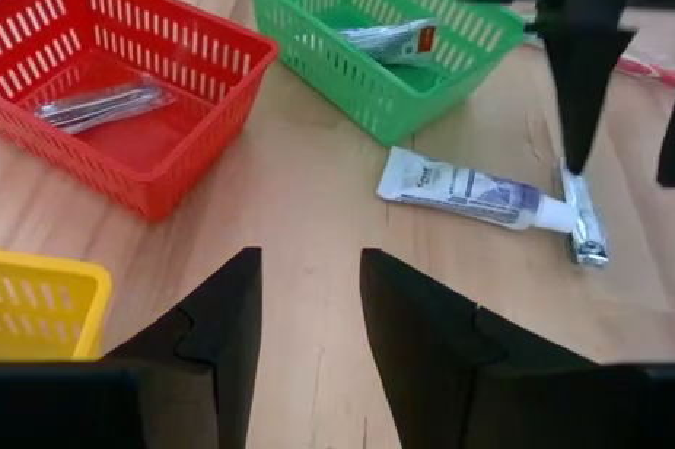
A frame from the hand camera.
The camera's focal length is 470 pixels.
Hooking the yellow bin at <15, 302> and towing it leftward across the picture would take it which way, toward the centre or away from the centre?
A: away from the centre
B: toward the centre
A
Sorting the image centre and the yellow bin at <15, 302> by x descending, which comes first, the centre or the object?
A: the centre
B: the object
A
Would at least one of these be false in the camera view: 'the white toothpaste tube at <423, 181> is left of the gripper', 'the gripper is right of the white toothpaste tube'?
A: no
B: yes
B
